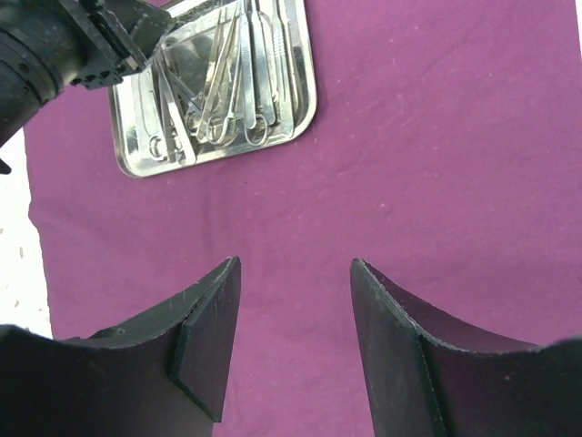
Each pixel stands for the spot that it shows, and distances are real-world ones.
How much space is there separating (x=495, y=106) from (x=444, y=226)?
0.09 meters

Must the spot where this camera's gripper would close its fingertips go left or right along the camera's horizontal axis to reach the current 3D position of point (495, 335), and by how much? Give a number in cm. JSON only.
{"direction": "right", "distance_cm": 4.1}

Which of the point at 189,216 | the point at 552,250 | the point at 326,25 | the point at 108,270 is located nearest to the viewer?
the point at 552,250

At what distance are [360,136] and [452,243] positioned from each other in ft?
0.36

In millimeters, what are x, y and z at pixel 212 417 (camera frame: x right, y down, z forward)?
(-24, 55, 100)

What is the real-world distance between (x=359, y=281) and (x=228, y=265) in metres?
0.05

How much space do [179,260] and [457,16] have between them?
0.33m

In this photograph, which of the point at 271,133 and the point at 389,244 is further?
the point at 271,133

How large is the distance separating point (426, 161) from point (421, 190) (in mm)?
22

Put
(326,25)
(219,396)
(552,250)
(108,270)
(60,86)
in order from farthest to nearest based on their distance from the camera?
(108,270) > (326,25) > (60,86) > (552,250) > (219,396)

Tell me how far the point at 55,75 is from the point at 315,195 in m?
0.21

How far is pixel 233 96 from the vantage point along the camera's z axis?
0.33m

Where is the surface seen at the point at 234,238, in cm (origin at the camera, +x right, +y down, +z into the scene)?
(-6.2, 1.3, 34.5)

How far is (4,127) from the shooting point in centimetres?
22.6

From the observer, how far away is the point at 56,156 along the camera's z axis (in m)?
0.46

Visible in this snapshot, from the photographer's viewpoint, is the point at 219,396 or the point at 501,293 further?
the point at 501,293

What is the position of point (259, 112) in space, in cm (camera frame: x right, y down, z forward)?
(-3.5, -10.1, 32.2)

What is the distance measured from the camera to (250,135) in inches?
12.87

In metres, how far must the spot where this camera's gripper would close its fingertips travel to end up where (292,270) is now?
0.17

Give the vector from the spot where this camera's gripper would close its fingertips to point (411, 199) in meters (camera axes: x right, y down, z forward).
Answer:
(0.088, -0.036, 0.123)

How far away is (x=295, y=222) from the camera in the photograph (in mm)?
316

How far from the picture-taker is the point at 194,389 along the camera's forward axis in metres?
0.08

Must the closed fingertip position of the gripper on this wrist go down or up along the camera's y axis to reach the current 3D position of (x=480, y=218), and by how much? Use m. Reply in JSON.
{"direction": "up", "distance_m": 0.022}

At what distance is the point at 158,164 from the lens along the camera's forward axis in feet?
1.24

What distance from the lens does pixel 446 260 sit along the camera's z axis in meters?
0.26

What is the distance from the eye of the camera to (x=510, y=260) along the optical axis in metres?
0.25

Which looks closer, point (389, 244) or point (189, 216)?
point (389, 244)
